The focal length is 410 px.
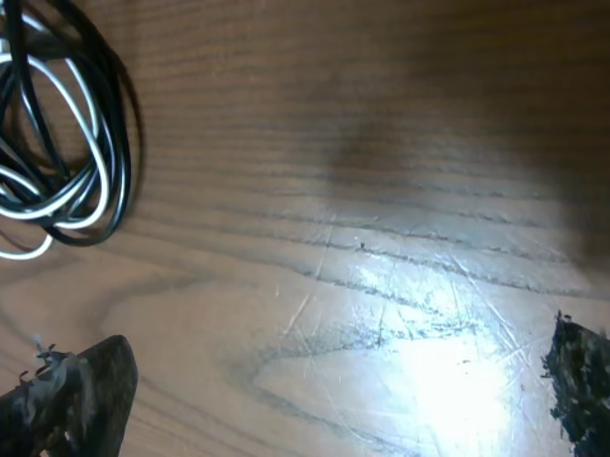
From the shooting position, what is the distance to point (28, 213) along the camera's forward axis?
0.187 metres

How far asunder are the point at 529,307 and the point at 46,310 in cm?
24.7

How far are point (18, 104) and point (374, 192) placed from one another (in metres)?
0.175

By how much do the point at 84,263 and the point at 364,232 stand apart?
0.151m

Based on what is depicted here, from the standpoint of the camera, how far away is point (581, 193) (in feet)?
0.346

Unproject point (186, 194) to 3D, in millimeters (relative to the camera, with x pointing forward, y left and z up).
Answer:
(170, 48, 14)

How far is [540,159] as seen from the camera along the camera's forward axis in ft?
0.355

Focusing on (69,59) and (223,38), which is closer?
(223,38)

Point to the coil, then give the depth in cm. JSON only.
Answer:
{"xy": [36, 132], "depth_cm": 18.6}

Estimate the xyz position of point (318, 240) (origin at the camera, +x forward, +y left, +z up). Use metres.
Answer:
(0.147, -0.005, -0.004)

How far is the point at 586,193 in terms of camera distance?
105mm

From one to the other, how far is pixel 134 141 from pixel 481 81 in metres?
0.136

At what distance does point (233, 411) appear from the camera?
7.55 inches

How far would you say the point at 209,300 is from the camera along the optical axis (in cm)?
18.0

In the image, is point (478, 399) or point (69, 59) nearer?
point (478, 399)

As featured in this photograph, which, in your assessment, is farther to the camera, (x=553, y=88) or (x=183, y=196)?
(x=183, y=196)

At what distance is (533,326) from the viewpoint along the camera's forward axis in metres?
0.120

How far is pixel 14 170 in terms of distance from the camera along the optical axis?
19.1cm
